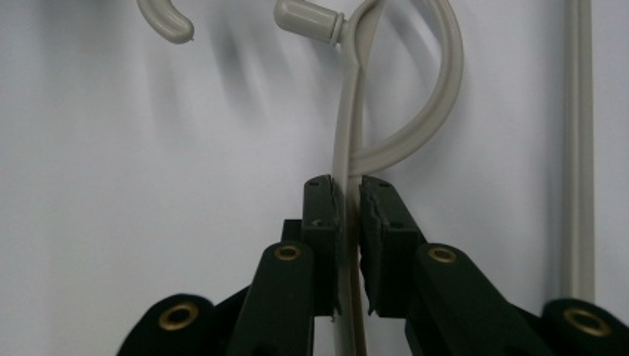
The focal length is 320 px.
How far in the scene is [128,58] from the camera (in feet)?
0.564

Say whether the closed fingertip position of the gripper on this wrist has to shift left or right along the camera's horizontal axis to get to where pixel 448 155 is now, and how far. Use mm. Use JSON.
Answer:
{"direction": "right", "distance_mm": 53}

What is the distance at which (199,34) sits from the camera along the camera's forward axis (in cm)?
17.7

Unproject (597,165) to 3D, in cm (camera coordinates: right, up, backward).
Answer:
(12.4, 0.5, -14.0)

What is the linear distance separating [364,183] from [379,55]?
0.101 metres

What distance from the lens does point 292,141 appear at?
15.3 centimetres

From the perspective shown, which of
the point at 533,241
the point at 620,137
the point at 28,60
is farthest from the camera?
the point at 28,60

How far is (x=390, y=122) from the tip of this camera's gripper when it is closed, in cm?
6.2

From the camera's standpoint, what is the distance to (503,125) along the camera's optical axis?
154 mm

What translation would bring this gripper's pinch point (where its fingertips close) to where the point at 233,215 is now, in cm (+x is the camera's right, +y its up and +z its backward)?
(-4.5, -1.1, -3.3)

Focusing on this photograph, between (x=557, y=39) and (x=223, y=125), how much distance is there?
182mm

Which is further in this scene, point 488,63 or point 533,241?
point 488,63

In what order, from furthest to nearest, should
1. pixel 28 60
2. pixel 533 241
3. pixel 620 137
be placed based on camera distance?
pixel 28 60 → pixel 620 137 → pixel 533 241

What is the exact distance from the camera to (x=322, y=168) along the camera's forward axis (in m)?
0.150

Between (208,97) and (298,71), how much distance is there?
4.8 cm

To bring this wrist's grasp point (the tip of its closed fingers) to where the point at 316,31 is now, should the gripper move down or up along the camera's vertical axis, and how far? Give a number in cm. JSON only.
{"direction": "up", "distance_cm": 6.3}

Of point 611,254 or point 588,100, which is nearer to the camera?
point 611,254

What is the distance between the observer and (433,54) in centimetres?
16.9

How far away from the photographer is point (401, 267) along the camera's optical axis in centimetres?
7.3

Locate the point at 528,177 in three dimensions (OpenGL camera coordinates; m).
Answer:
(0.094, 0.000, -0.140)

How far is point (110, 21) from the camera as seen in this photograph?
0.586 feet

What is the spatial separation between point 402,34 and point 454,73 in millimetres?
57

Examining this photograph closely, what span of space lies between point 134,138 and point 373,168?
4.86 inches

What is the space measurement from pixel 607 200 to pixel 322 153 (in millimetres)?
124

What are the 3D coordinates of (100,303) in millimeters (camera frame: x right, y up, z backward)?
(-91, -54, -137)

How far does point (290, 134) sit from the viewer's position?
0.507 ft

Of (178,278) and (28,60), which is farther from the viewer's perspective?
(28,60)
